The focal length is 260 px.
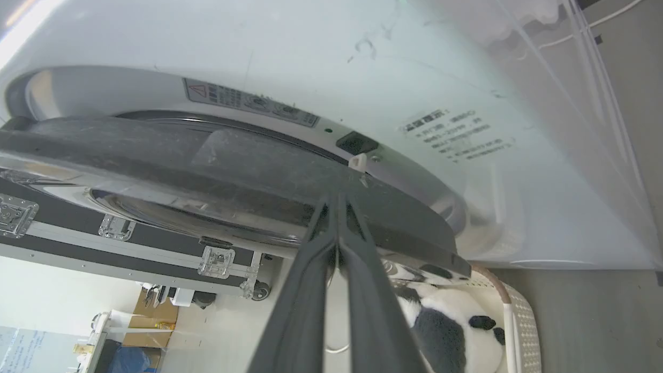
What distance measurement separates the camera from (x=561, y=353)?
1.305 ft

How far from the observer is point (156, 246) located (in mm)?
837

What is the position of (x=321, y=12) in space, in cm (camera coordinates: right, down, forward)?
(-0.3, -5.2, 7.7)

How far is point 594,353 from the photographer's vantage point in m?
0.37

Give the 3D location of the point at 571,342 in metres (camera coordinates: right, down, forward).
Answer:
(0.375, 0.244, 0.394)

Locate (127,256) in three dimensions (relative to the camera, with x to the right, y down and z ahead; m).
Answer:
(-0.628, 0.215, 0.795)

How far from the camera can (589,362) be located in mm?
369

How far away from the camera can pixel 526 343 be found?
0.35 metres

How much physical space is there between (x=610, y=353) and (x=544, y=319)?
0.09m

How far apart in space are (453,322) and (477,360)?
60 millimetres

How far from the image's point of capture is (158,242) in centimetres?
83.6

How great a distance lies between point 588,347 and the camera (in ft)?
1.23

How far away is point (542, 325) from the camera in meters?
0.43

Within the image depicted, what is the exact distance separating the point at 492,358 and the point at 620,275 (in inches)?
8.96

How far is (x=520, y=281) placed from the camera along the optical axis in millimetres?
470

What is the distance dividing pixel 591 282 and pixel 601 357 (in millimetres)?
106
